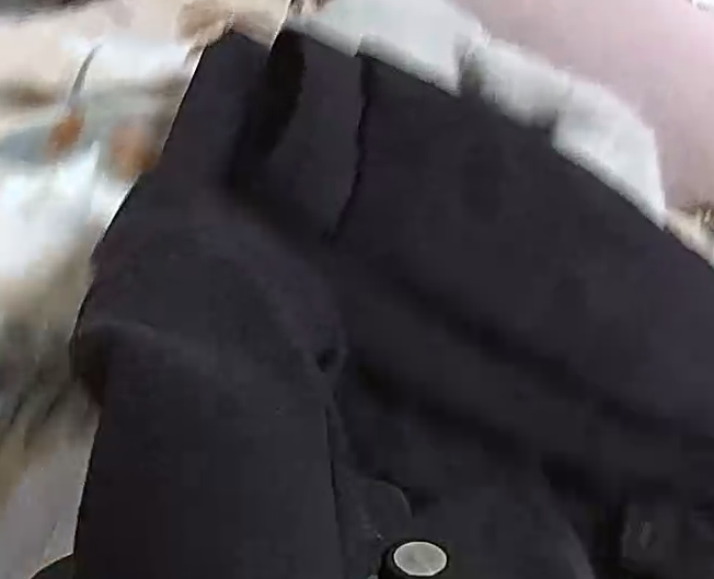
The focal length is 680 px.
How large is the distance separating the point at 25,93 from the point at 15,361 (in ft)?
0.615

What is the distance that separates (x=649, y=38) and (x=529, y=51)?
0.169 metres

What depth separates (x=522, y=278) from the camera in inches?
13.78

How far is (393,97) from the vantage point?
0.346 meters

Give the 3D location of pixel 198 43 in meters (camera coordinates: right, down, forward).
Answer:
(-0.118, -0.189, 0.483)

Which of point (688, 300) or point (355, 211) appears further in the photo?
point (688, 300)

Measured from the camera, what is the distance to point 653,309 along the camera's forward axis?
39.3 centimetres

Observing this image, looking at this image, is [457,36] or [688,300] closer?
[688,300]

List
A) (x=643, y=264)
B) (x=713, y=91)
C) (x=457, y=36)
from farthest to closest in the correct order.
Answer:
(x=713, y=91) → (x=457, y=36) → (x=643, y=264)

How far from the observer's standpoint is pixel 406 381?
0.321 m

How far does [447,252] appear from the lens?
33.4 centimetres

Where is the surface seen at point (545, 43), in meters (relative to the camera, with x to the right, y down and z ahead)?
(0.211, -0.261, 0.678)

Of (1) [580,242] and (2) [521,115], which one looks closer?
(1) [580,242]

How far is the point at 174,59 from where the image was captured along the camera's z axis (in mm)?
457

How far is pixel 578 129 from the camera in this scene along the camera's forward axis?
53.2cm

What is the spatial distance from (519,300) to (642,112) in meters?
0.505

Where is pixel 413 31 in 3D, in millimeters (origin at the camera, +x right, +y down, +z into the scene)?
(47, -195, 488)

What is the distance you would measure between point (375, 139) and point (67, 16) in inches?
10.67

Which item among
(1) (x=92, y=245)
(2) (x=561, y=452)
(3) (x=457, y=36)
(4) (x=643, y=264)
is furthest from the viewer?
(3) (x=457, y=36)

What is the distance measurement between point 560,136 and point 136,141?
33.7 centimetres

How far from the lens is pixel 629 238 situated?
1.336ft

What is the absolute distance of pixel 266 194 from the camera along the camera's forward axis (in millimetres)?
317

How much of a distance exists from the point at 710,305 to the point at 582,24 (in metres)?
0.387
